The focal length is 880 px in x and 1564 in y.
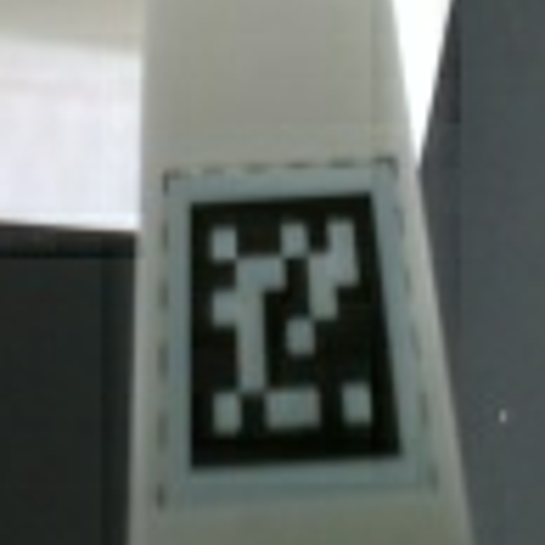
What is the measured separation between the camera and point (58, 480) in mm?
259

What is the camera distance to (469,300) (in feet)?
0.836

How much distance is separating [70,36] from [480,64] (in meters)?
0.103

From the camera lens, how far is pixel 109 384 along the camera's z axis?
24.8 centimetres

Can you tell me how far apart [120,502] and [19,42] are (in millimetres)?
108

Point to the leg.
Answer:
(306, 351)

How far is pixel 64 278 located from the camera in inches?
9.17

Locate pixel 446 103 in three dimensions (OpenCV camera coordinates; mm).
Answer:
(45, -24, 229)

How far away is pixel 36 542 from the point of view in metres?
0.268

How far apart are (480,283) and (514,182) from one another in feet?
0.067

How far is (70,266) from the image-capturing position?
23.2 cm

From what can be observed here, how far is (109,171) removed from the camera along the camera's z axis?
19.1cm

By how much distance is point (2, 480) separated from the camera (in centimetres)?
25.7

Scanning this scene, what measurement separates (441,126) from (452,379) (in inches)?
2.10

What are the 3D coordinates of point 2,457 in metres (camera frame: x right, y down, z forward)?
(-0.078, 0.030, 0.253)
